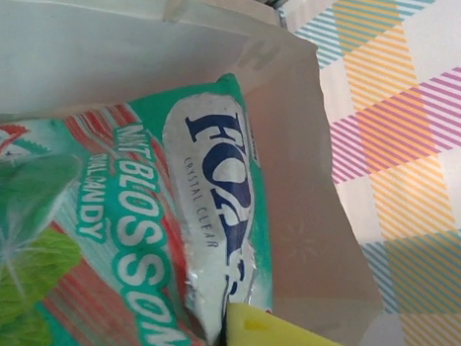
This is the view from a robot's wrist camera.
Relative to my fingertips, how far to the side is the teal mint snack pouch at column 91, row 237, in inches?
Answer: From here, 0.9 inches to the left.
